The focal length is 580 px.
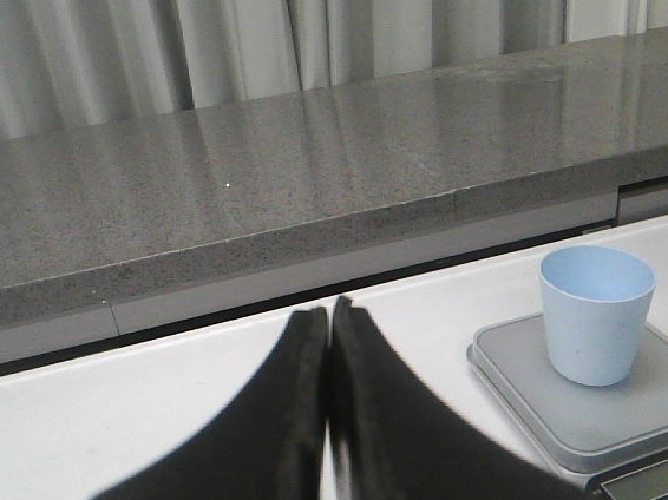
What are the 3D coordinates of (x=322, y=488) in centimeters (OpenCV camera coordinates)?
(-0.7, 14.2, 35.9)

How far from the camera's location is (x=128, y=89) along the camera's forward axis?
1.104 meters

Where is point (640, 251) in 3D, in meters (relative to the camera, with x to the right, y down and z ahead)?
(0.340, 0.001, 0.654)

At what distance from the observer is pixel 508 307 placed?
1.946ft

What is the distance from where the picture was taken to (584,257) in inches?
17.28

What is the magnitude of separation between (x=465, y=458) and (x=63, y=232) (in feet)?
2.154

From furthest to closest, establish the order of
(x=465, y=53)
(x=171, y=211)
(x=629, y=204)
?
(x=465, y=53), (x=629, y=204), (x=171, y=211)

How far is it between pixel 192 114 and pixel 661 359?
870 millimetres

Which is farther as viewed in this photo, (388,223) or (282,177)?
(282,177)

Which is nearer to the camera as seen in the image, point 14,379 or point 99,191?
point 14,379

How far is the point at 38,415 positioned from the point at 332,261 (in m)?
0.312

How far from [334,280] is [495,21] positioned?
832mm

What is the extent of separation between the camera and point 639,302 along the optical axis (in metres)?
0.385

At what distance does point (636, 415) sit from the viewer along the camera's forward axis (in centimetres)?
41.0

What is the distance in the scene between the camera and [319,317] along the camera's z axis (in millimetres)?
118

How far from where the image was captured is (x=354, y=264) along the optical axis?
0.643m

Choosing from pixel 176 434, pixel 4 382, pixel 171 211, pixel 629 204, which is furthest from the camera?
pixel 629 204

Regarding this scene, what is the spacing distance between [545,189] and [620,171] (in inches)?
3.66

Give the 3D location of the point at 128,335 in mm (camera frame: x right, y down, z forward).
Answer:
(-214, 88, 608)

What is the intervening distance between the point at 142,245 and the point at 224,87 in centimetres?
63.2

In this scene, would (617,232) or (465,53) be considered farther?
(465,53)

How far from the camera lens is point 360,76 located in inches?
47.43

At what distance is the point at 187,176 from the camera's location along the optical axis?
29.97 inches
